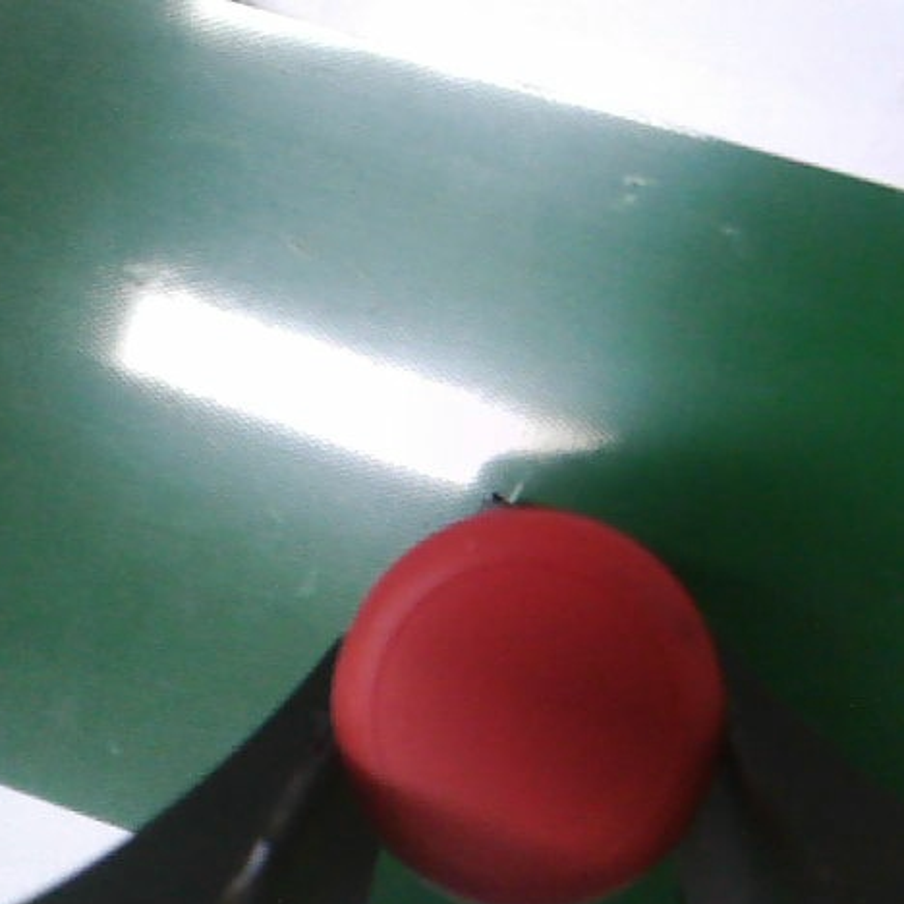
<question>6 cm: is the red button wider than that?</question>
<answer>no</answer>
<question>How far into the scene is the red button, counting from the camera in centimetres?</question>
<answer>8.4</answer>
